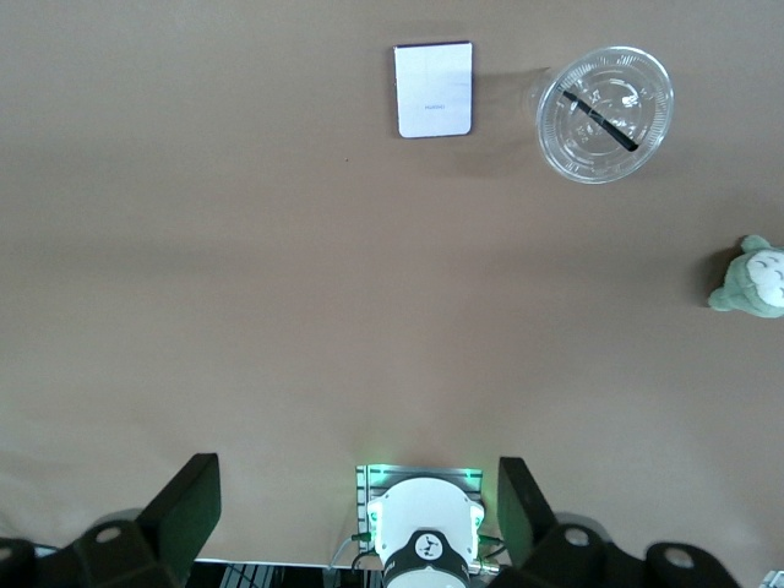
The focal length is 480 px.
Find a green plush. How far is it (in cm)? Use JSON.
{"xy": [751, 279], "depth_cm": 50.6}
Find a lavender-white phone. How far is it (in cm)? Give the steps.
Position in the image: (434, 90)
Edge pixels: (395, 92), (473, 88)
Size in the image = √((473 - 395)² + (92 - 88)²) = 78 px
True size ≈ 7.8 cm
Distance = focal length × true size / size in the image = 480 × 7.8 / 78 = 48.0 cm
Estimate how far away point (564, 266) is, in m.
0.569
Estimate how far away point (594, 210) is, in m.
0.535
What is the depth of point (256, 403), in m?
0.689
